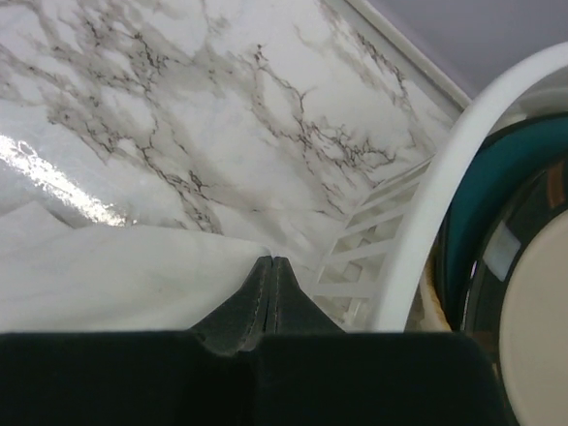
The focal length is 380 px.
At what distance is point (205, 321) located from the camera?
0.087 meters

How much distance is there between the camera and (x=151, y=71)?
282mm

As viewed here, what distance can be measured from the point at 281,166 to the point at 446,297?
0.163 m

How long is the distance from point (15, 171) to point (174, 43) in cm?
14.4

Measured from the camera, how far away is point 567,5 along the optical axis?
0.265m

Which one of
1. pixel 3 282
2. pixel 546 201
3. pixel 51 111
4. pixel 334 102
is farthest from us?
pixel 334 102

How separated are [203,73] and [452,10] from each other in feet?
0.704

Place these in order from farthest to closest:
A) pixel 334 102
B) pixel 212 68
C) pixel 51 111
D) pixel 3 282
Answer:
pixel 334 102
pixel 212 68
pixel 51 111
pixel 3 282

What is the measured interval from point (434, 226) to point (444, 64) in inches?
11.07

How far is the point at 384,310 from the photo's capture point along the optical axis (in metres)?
0.127

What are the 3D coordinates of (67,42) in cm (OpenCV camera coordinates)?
(-15.3, -12.1, 26.8)

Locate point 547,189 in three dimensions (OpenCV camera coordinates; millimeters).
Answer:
(138, -12, 196)

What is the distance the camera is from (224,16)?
30.5cm

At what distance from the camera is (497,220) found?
0.187 m

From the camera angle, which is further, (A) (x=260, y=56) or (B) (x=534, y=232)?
(A) (x=260, y=56)

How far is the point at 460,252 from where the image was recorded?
0.187 m

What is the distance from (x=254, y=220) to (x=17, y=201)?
0.156 meters

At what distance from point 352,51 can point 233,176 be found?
0.158 metres

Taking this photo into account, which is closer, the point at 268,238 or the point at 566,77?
the point at 566,77

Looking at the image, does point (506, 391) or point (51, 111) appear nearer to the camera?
point (506, 391)

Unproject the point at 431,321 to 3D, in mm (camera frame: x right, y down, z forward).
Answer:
(69, 51, 174)

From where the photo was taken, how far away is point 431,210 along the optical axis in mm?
140

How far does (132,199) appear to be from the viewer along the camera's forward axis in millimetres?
265
